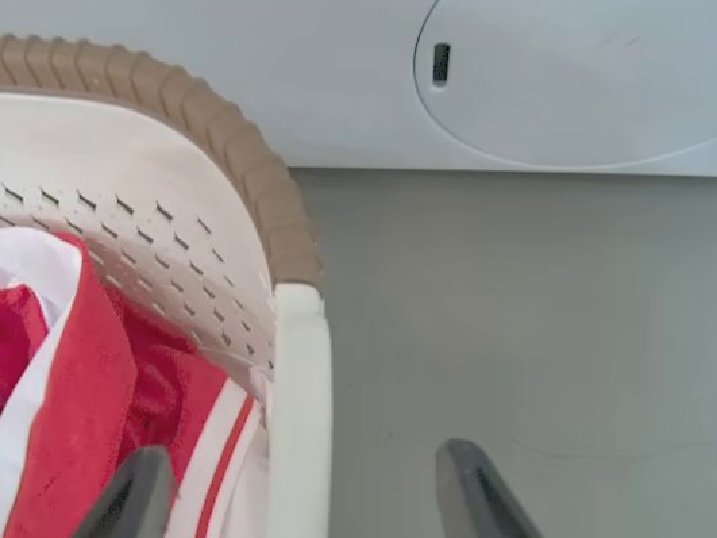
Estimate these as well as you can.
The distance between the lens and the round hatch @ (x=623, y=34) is 19.3 cm.
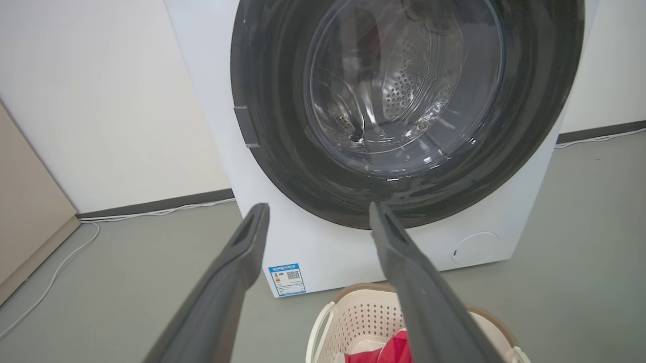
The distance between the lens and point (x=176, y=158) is 102.8 cm.
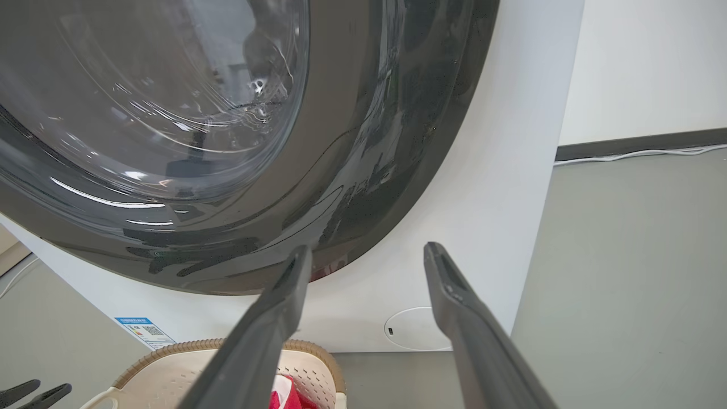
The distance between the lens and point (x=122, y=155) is 26.2 cm.
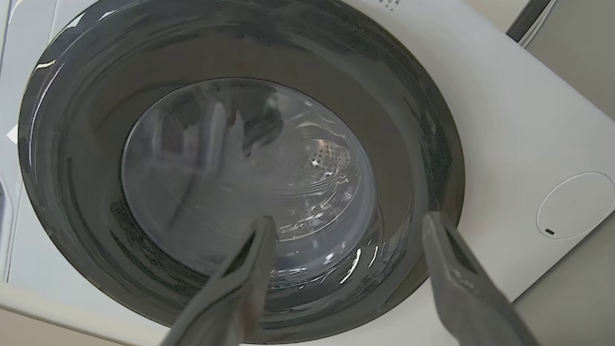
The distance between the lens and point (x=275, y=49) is 30.6 cm.
